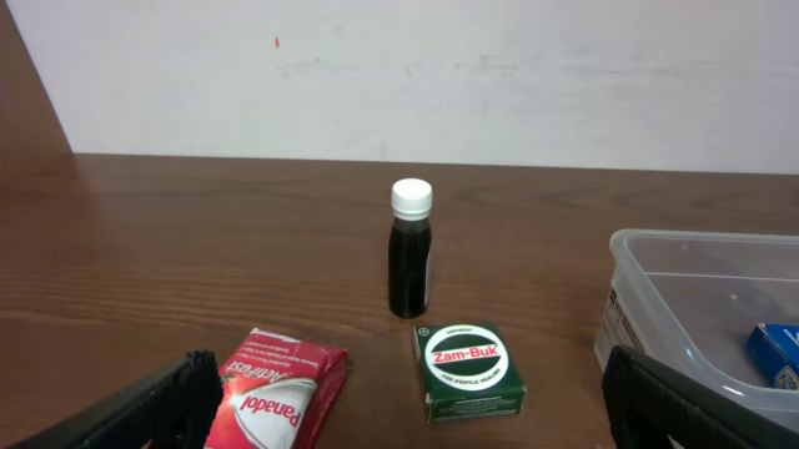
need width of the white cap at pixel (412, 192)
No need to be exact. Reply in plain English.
0.03 meters
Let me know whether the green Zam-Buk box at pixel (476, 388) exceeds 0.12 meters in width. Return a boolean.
false
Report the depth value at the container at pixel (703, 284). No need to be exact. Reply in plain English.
Maybe 0.29 meters.
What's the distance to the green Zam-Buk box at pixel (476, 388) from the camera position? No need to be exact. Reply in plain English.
That's 0.26 meters.
